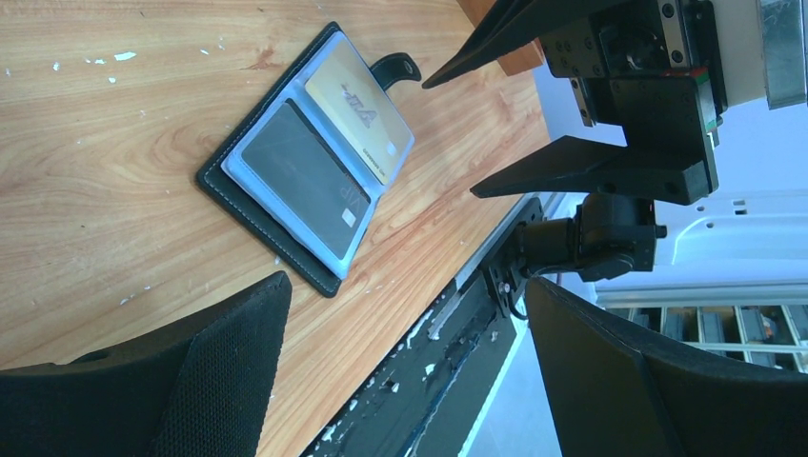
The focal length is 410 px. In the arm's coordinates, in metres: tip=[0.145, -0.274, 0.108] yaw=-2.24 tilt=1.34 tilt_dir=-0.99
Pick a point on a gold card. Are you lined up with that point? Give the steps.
Gold card: at (343, 88)
Going straight down, the gripper lands at: (250, 302)
Gap right in the image ≈ 0.032 m
Gap up in the image ≈ 0.139 m
Image right, in the arm's axes = (cos(yaw), sin(yaw)) = (cos(-2.24), sin(-2.24)) = (-0.620, -0.784)
Image up, in the arm's axes = (-sin(yaw), cos(yaw)) = (0.784, -0.620)
Move = gap right * image right + gap up * image up = 0.032 * (-0.620, -0.784) + 0.139 * (0.784, -0.620) = (0.089, -0.111) m
New position = tip + move = (0.145, -0.274) + (0.089, -0.111) = (0.234, -0.385) m
Length of the move = sqrt(0.089^2 + (-0.111)^2) = 0.142 m
Lined up (within 0.02 m)? 0.142 >= 0.02, so no
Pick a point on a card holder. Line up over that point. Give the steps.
Card holder: at (393, 69)
Going straight down, the gripper lands at: (250, 302)
Gap right in the image ≈ 0.074 m
Gap up in the image ≈ 0.180 m
Image right, in the arm's axes = (cos(yaw), sin(yaw)) = (cos(-2.24), sin(-2.24)) = (-0.620, -0.784)
Image up, in the arm's axes = (-sin(yaw), cos(yaw)) = (0.784, -0.620)
Move = gap right * image right + gap up * image up = 0.074 * (-0.620, -0.784) + 0.180 * (0.784, -0.620) = (0.095, -0.170) m
New position = tip + move = (0.145, -0.274) + (0.095, -0.170) = (0.240, -0.444) m
Length of the move = sqrt(0.095^2 + (-0.170)^2) = 0.195 m
Lined up to begin with (within 0.02 m)? 0.195 >= 0.02, so no
